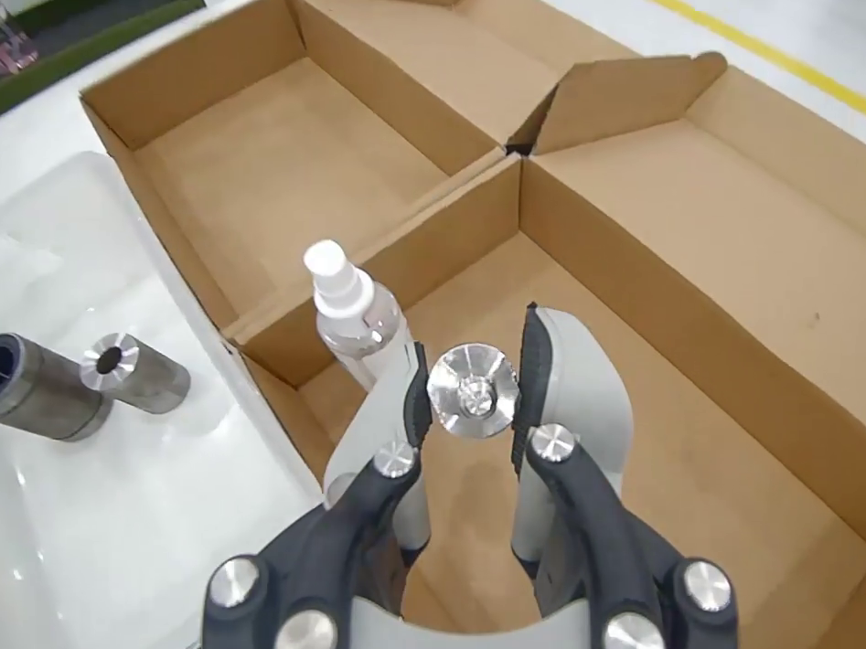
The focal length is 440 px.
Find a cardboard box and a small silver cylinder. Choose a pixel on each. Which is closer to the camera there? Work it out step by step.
Cardboard box: at (856, 383), depth ≈ 21.2 cm
Small silver cylinder: at (121, 367), depth ≈ 25.3 cm
Comparison: 21.2 < 25.3
Closer: cardboard box
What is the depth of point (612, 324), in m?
0.300
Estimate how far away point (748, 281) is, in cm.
24.5
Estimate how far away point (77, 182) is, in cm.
27.2
